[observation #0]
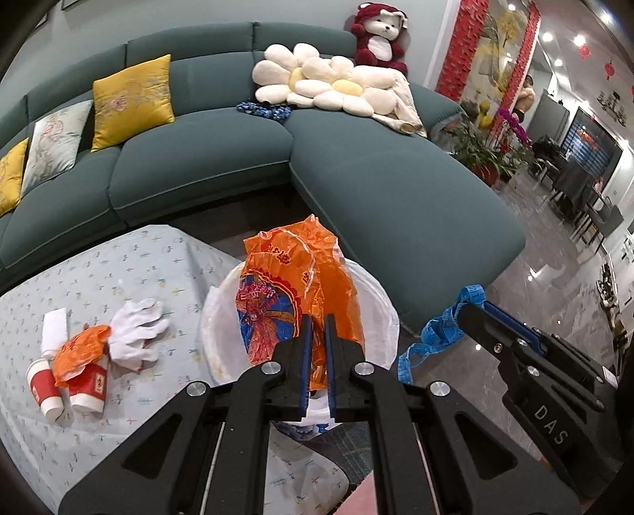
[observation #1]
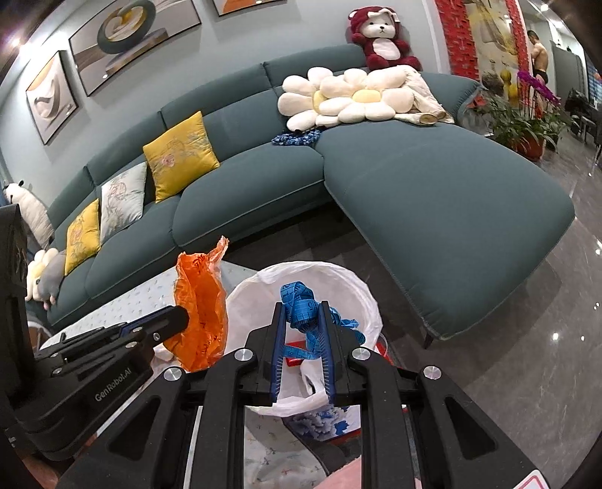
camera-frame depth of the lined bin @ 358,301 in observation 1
~32.9 cm.
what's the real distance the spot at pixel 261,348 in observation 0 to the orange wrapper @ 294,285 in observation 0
~5.3 cm.
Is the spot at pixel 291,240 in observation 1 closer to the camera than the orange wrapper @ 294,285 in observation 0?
No.
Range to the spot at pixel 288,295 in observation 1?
~12.2 cm.
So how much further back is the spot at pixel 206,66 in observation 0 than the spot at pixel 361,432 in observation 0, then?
~27.7 cm.
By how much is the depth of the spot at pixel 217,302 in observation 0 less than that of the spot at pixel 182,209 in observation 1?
64.2 cm.
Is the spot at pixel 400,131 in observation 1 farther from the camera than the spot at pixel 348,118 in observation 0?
No.
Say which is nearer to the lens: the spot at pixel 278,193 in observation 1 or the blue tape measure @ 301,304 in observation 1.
The blue tape measure @ 301,304 in observation 1.
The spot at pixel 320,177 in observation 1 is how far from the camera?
~89.3 cm.
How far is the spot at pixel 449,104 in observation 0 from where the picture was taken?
~103.5 cm.
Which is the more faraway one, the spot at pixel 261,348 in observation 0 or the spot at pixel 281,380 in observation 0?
The spot at pixel 261,348 in observation 0.
